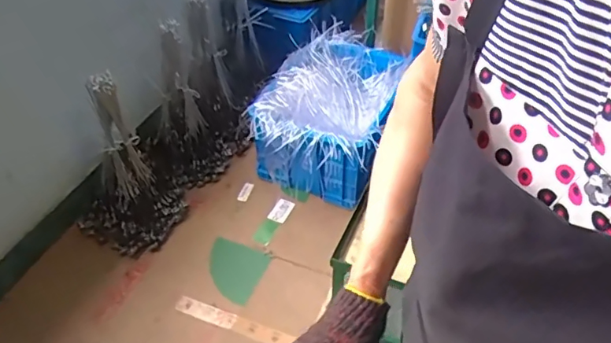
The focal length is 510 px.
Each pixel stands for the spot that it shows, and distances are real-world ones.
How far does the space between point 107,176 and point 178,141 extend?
1.202 ft

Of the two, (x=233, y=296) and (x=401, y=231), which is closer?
(x=401, y=231)

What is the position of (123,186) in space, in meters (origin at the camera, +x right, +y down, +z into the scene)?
(-0.597, 0.048, 1.662)

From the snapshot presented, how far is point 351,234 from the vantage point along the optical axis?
1171 mm

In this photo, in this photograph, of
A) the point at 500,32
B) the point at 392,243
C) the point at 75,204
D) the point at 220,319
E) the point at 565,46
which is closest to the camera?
the point at 565,46

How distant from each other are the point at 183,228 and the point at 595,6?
1622 mm

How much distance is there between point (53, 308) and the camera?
1.571 metres

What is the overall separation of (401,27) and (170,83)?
3.097 feet

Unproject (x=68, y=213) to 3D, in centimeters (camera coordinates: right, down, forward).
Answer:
(-81.9, 14.5, 175.0)

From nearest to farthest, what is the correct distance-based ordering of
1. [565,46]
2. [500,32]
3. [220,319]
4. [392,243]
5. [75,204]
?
[565,46]
[500,32]
[392,243]
[220,319]
[75,204]

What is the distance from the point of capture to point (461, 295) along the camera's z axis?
10.97 inches

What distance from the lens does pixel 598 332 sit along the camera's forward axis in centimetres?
20.9

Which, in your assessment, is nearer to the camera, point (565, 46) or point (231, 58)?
point (565, 46)

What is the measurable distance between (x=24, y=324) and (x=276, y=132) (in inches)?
37.35

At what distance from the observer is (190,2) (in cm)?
160.6

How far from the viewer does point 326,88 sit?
1695 millimetres

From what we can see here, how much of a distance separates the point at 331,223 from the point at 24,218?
3.431ft

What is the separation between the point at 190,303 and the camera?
1.513m

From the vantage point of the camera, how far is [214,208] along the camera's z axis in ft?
5.852

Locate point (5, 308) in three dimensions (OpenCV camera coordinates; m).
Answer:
(-0.885, 0.405, 1.495)

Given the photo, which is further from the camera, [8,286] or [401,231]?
[8,286]

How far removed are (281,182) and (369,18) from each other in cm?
67.6

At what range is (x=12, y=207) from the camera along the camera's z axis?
5.535 ft
